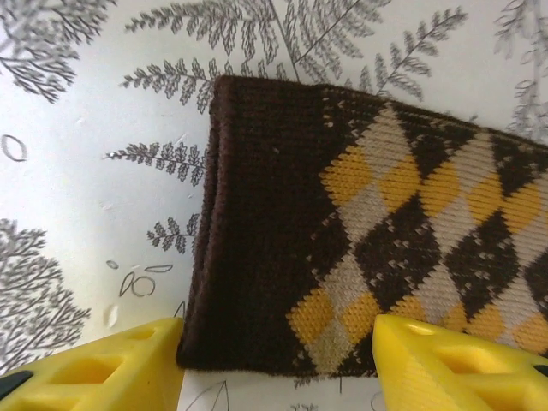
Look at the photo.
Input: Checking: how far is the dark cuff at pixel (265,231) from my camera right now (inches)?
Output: Depth: 3.3 inches.
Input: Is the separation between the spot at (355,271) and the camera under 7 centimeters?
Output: No.
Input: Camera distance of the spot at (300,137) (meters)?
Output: It's 0.082 meters away.
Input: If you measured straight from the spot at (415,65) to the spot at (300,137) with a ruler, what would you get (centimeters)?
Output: 4.1 centimeters
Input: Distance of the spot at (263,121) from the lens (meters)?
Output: Looks like 0.080 meters.
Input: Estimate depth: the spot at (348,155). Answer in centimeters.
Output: Estimated at 8.5 centimeters.
